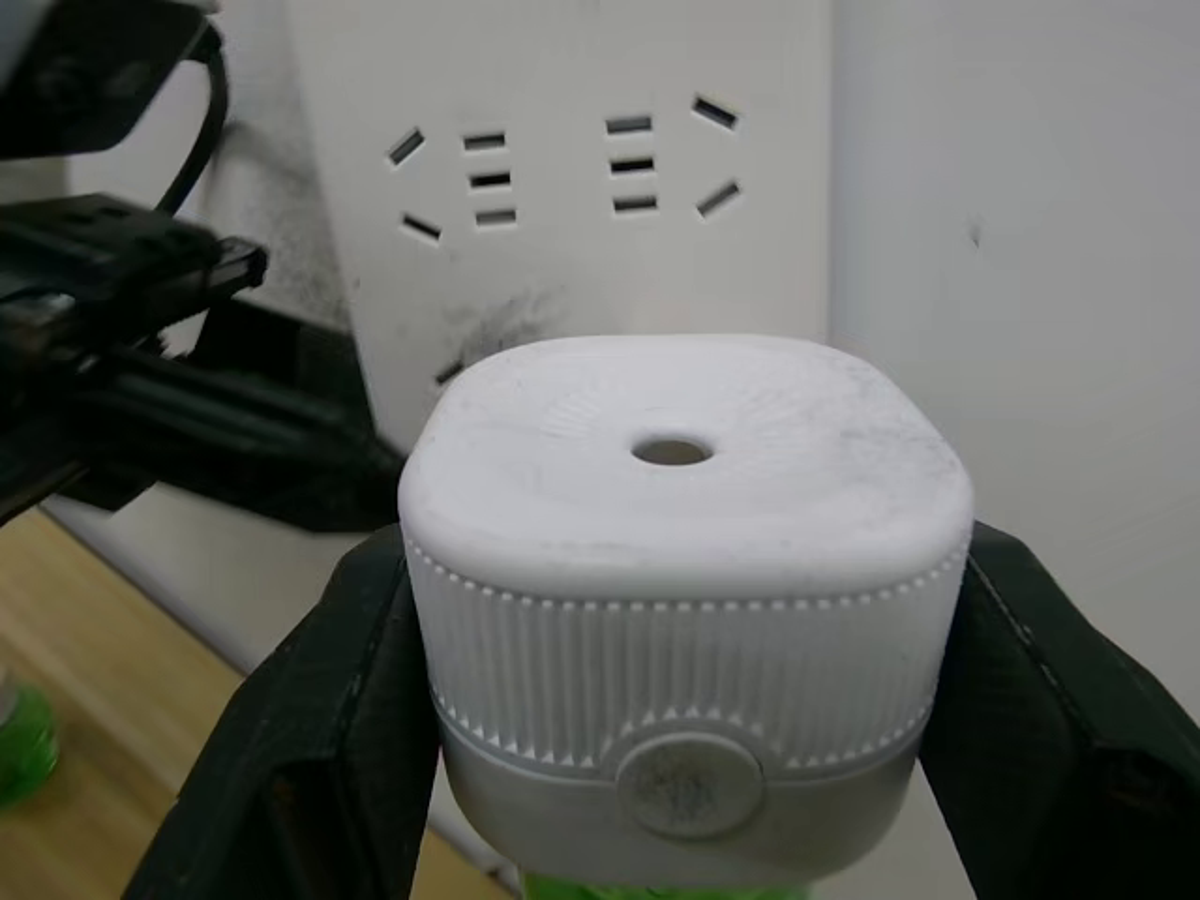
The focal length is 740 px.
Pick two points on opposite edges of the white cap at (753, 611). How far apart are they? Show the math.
True size ≈ 4.9 cm
Endpoints: (419, 611), (951, 611)
Size in pixels = 951 − 419 = 532 px
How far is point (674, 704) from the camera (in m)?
0.063
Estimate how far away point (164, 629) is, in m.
0.385
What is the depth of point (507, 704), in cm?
6.7
